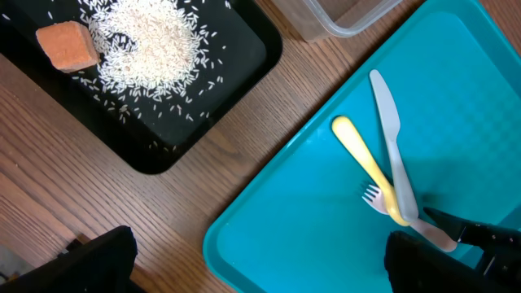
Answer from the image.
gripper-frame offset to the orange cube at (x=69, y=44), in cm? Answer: 17.1 cm to the left, 5.2 cm up, 17.9 cm forward.
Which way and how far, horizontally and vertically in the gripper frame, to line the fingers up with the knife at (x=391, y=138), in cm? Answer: 15.0 cm to the right, 5.2 cm down.
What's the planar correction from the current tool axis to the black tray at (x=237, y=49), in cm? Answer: 2.5 cm to the left, 4.3 cm up.
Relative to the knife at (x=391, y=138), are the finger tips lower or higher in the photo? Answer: Lower.
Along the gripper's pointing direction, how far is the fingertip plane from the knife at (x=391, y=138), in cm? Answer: 20.7 cm.
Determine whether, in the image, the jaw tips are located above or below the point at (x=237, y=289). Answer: Above.
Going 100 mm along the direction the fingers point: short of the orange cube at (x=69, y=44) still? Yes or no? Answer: Yes.
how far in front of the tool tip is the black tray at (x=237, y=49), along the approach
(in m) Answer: 0.218 m.
